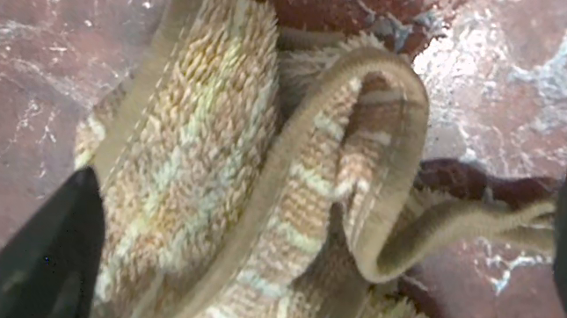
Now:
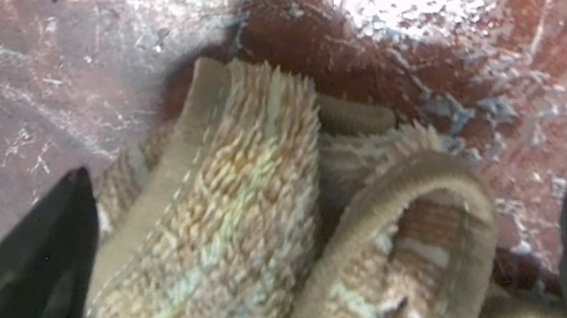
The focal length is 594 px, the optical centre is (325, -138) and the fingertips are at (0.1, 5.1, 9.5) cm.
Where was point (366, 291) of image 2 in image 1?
[321, 169]
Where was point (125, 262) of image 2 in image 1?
[118, 155]
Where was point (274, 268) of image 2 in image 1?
[242, 147]
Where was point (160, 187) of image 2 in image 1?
[144, 78]
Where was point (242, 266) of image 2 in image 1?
[214, 144]
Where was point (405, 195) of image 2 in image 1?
[347, 74]
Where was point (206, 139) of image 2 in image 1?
[181, 36]
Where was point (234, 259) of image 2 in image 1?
[207, 137]
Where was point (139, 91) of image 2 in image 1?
[132, 47]
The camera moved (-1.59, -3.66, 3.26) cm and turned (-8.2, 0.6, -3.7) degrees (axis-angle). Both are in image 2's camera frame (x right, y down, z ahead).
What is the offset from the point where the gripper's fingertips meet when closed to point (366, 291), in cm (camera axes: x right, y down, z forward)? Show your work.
In image 1: (321, 169)
Lens distortion: small
Without the rotation = (321, 169) rotated by (8.2, -0.6, 3.7) degrees = (299, 67)
Disparity in y = 67 - 291 = -224 px
Pixels from centre = 67 - (-138) = 205 px
Depth = (focal length * move down - pixels from centre * move ahead) / disparity = (594 * (-3.66) - 205 * 3.26) / (-224) = (-2174.04 - 668.3) / (-224) = -2842.34 / (-224) = 12.7 cm
Right of the camera ~ 0.9 cm
Down from the camera ~ 8.6 cm
Offset = (right, down, depth) - fingertips = (0.9, 8.6, 12.7) - (0.1, 5.1, 9.5) = (0.8, 3.5, 3.2) cm
Between the fingers? no
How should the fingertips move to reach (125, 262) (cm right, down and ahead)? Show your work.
In image 1: (118, 155)
Lens distortion: small
Without the rotation = (118, 155) rotated by (8.2, -0.6, 3.7) degrees = (108, 43)
Disparity in y = 43 - 262 = -219 px
Pixels from centre = 43 - (-138) = 181 px
Depth = (focal length * move down - pixels from centre * move ahead) / disparity = (594 * (-3.66) - 181 * 3.26) / (-219) = (-2174.04 - 590.06) / (-219) = -2764.1 / (-219) = 12.6 cm
Right of the camera ~ -4.3 cm
Down from the camera ~ 7.9 cm
Offset = (right, down, depth) - fingertips = (-4.3, 7.9, 12.6) - (0.1, 5.1, 9.5) = (-4.4, 2.8, 3.1) cm
Between the fingers? no
